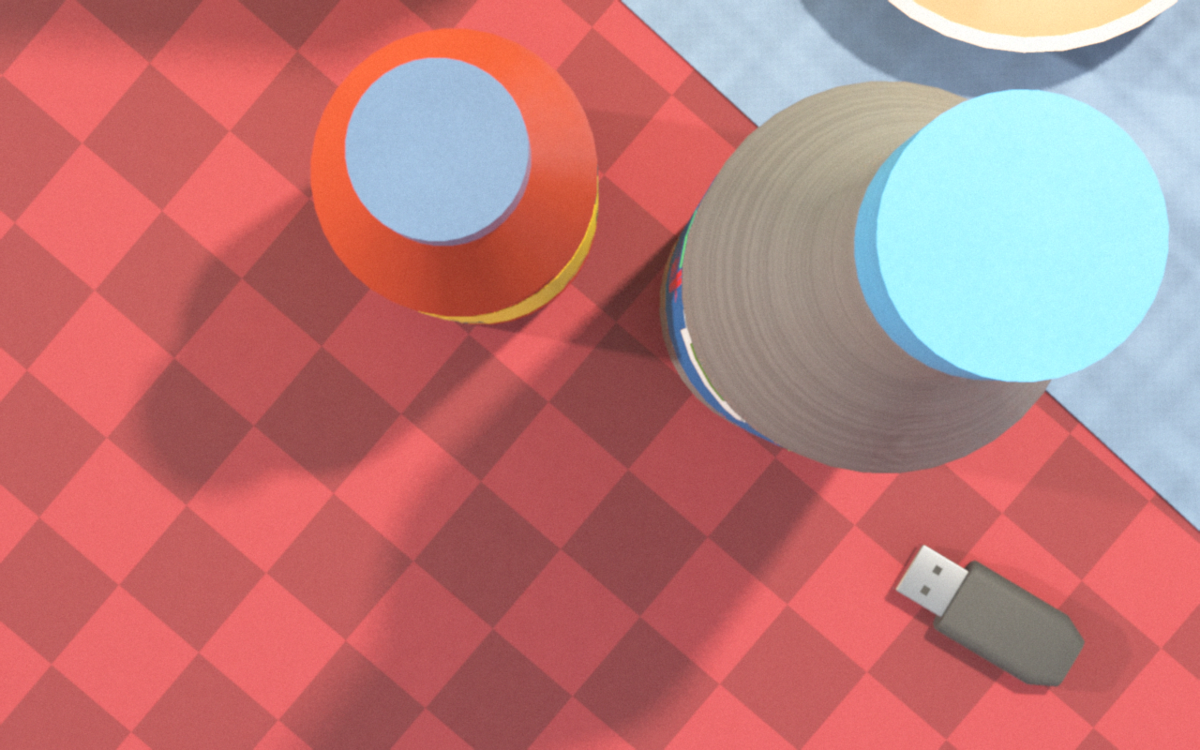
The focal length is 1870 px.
### Figure out the length of the plug at pixel (993,617).
1. 4 cm
2. 7 cm
3. 18 cm
4. 11 cm
1

### From this photo, how wide is the plug at pixel (993,617)?
1. 3 cm
2. 2 cm
2

### Tell me: the bottle at pixel (910,269) or the plug at pixel (993,617), which is nearer the camera?
1. the plug
2. the bottle
2

